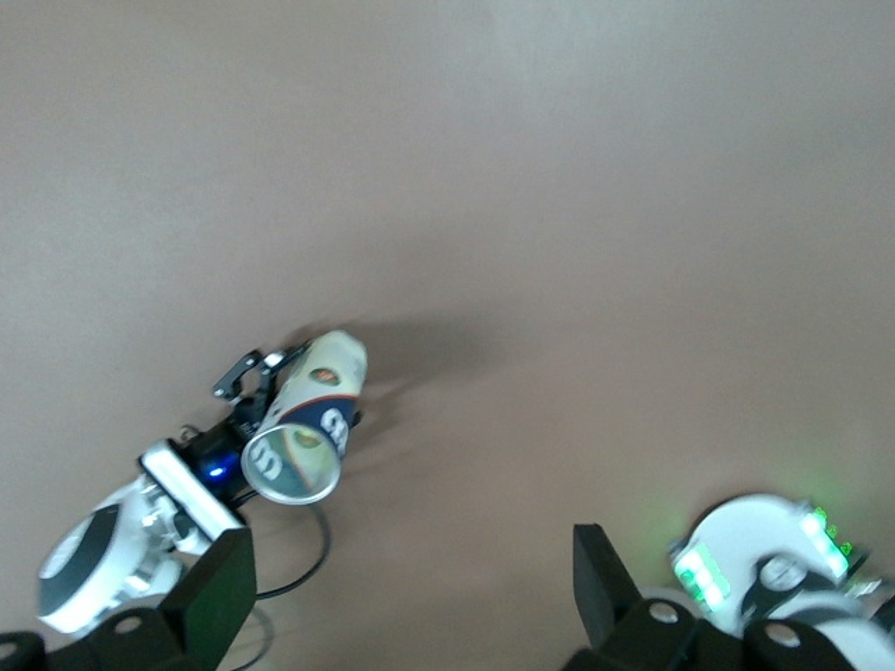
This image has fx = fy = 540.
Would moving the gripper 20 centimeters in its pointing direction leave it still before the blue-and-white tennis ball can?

yes

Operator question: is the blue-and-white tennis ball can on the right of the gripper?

no

